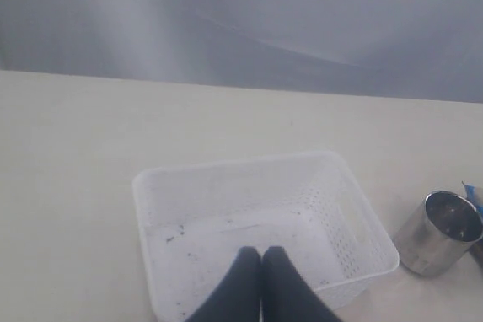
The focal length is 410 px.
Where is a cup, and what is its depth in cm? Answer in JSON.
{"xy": [438, 232], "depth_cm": 42.9}
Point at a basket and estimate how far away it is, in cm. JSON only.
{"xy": [367, 244], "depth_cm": 42.4}
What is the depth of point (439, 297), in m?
0.472
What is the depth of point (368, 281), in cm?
37.3
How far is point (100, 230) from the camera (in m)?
0.441
